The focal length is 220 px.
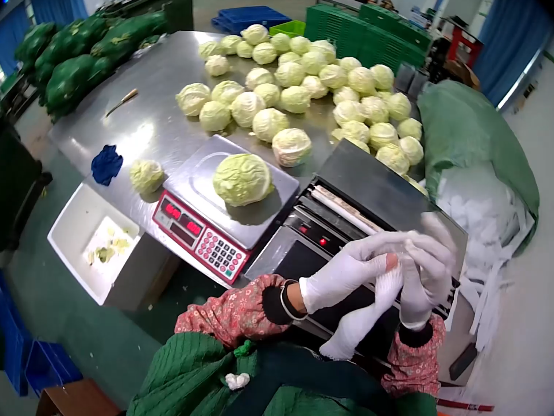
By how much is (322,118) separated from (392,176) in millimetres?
489

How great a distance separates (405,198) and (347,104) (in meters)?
0.43

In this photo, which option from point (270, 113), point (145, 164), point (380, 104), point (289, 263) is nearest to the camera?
point (289, 263)

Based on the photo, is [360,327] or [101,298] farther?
[101,298]

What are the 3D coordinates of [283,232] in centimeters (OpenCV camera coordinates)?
(1.5, 5.7, 51.3)

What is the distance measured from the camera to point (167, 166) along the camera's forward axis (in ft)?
2.20

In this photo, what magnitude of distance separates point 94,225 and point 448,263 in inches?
64.16

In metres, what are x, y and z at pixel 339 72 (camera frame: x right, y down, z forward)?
(0.249, -0.542, 0.748)

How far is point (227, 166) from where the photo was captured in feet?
1.44

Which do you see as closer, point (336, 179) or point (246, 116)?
point (336, 179)

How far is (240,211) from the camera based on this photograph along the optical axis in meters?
0.51

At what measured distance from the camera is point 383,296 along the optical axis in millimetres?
232

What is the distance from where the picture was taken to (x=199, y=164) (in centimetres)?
57.4

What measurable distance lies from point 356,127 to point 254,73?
1.523ft

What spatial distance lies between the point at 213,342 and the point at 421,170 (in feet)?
3.04

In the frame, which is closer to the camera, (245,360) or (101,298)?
(245,360)

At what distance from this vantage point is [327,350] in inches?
12.57

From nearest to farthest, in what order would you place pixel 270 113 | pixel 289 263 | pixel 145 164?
pixel 289 263, pixel 145 164, pixel 270 113

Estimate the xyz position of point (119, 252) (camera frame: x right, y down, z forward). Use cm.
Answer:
(-84.9, 22.7, 96.5)

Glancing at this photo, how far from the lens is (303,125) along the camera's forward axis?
872 millimetres

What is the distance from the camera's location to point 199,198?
52.5cm

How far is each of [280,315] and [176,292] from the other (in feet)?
3.81

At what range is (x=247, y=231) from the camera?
0.50m
